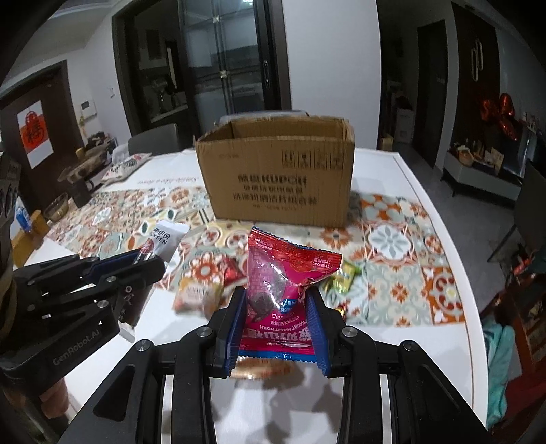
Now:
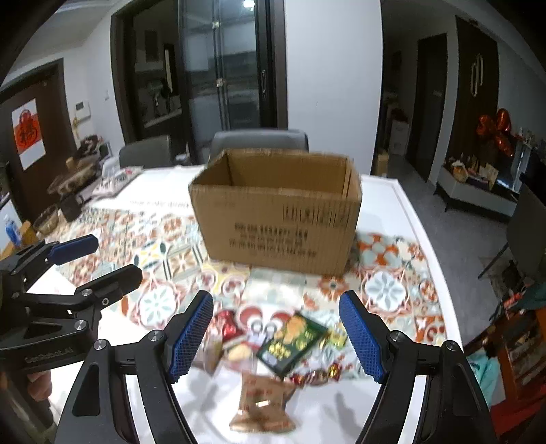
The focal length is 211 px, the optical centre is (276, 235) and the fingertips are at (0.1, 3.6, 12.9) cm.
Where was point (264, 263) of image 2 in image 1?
[267, 218]
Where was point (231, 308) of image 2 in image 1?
[234, 256]
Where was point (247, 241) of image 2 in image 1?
[251, 193]
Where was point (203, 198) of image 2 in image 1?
[208, 153]
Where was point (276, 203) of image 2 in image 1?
[275, 148]
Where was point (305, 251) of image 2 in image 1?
[306, 199]
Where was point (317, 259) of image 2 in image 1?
[318, 206]
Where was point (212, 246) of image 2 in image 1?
[217, 203]
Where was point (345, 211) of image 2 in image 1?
[340, 152]
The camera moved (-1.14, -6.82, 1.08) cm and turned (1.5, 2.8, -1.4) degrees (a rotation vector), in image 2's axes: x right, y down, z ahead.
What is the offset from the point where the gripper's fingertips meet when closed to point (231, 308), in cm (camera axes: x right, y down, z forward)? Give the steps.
Same point in image 1: (234, 256)
Lens distortion: too large to triangulate
Estimated depth ≈ 29.7 cm
Right of the camera ≈ -6.6 cm
Down from the camera ≈ 10.9 cm
From the fingertips = (right, down, depth) - fingertips = (-6.6, 10.9, 29.7) - (0.1, 3.6, 12.9) = (-6.7, 7.3, 16.8) cm
Would closing now pinch that exact spot? no
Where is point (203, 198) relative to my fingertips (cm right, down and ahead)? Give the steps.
Same point in image 1: (208, 153)
Lens distortion: too large to triangulate
Estimated depth ≈ 27.3 cm
Right of the camera ≈ -9.9 cm
Down from the camera ≈ -5.0 cm
From the fingertips = (right, down, depth) - fingertips = (-9.9, -5.0, 27.3) - (0.1, 3.6, 12.9) = (-10.0, -8.6, 14.4) cm
Would closing now pinch that exact spot? no
